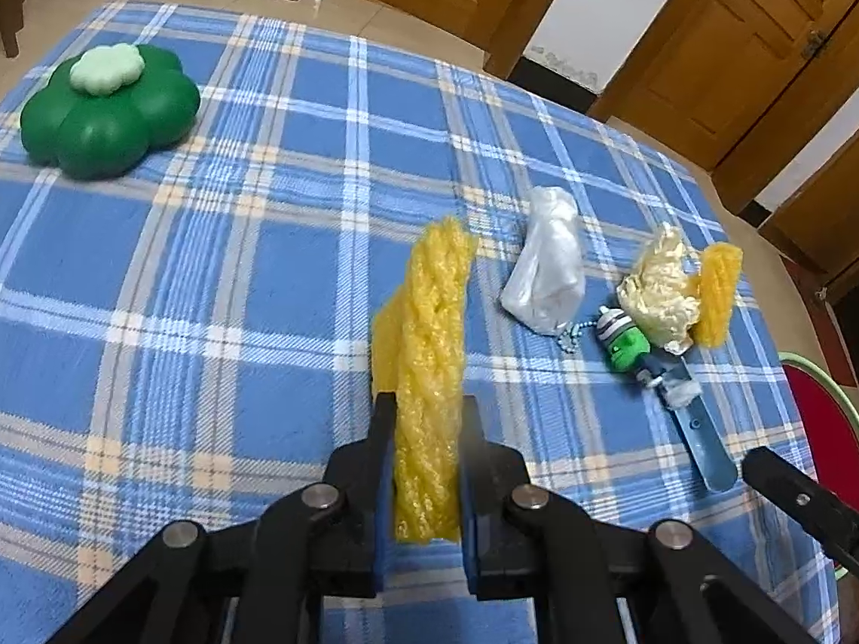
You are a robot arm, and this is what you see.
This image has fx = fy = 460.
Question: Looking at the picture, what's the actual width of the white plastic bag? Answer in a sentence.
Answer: The estimated width of the white plastic bag is 3.2 cm.

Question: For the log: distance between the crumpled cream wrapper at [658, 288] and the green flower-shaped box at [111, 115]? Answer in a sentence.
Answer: The real-world distance between the crumpled cream wrapper and the green flower-shaped box is approximately 27.4 cm.

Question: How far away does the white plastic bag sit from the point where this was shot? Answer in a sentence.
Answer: The distance from the camera to the white plastic bag is 20.4 cm.

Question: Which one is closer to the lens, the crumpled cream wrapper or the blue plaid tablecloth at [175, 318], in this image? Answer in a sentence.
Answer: Out of the crumpled cream wrapper and the blue plaid tablecloth, closest to the camera is the blue plaid tablecloth.

